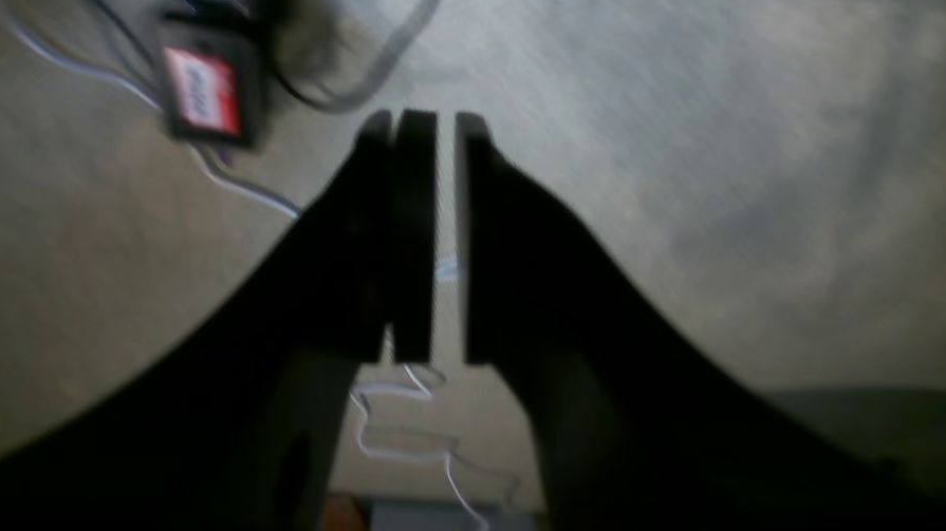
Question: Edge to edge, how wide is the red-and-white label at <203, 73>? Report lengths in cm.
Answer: 5.8

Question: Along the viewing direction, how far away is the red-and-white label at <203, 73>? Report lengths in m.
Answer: 0.553

